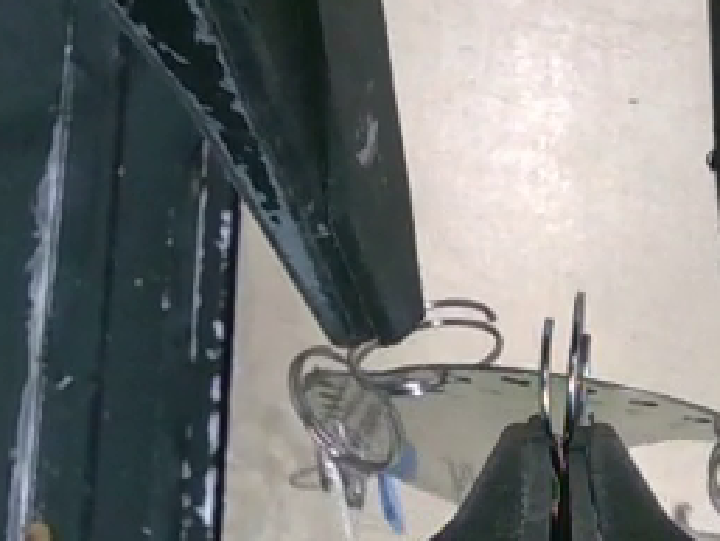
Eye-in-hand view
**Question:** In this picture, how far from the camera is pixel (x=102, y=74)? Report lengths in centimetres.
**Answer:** Roughly 46.5 centimetres

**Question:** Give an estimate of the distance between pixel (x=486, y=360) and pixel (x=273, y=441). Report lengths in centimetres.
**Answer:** Roughly 7.9 centimetres

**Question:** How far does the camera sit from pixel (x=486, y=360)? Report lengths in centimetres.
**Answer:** Roughly 43.8 centimetres

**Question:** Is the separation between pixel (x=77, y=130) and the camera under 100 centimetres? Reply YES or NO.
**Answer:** YES

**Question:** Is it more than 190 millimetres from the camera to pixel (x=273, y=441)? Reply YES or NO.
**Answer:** YES

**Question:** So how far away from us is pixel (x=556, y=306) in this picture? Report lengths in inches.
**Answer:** Roughly 17.3 inches

